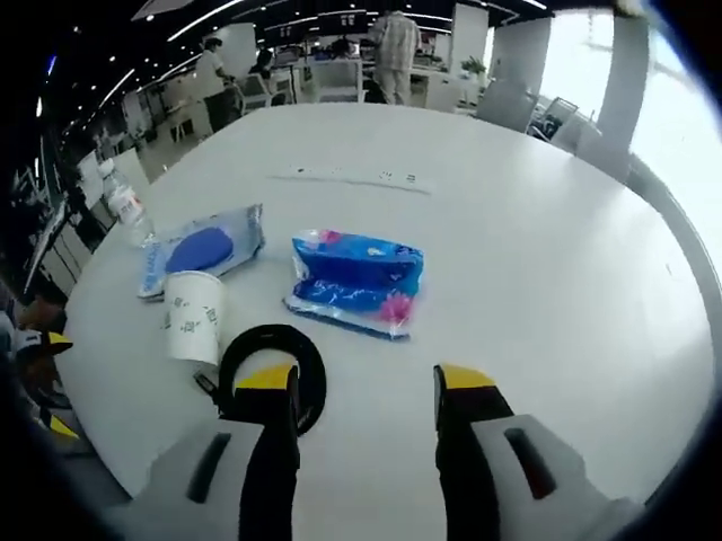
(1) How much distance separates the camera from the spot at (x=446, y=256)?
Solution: 27.2 centimeters
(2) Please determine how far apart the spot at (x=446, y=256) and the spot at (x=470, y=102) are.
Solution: 285.1 centimeters
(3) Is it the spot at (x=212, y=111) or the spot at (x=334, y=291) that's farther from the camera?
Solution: the spot at (x=212, y=111)
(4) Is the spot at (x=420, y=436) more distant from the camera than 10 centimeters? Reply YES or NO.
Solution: YES
